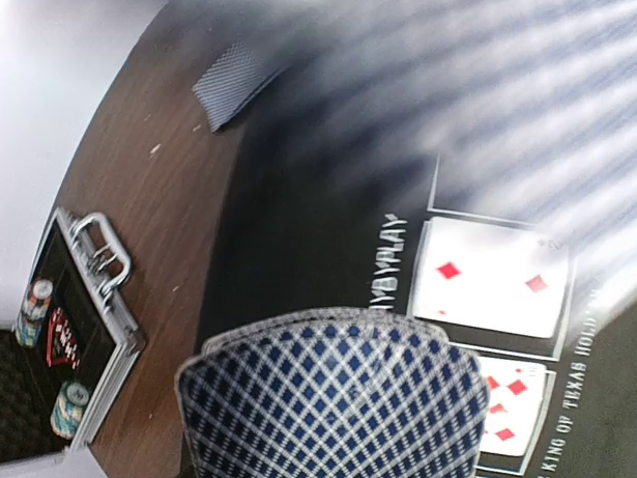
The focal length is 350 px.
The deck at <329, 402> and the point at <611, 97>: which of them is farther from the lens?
the point at <611, 97>
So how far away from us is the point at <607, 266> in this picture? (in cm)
15.7 cm
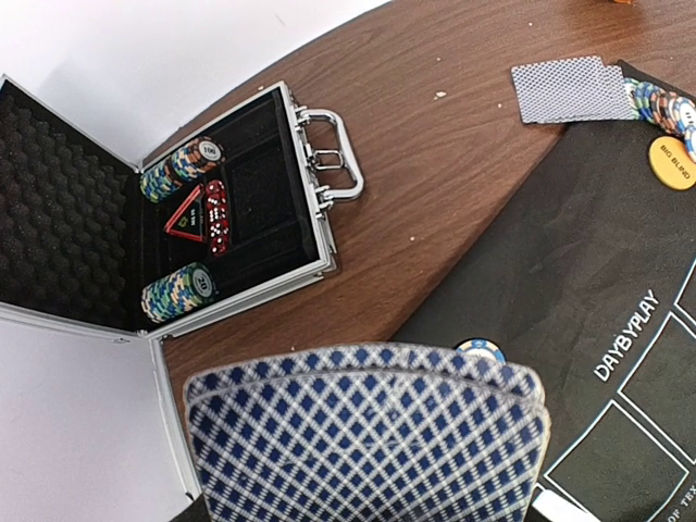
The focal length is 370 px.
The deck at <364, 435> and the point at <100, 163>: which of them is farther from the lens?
the point at <100, 163>
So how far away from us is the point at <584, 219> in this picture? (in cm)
23.1 cm
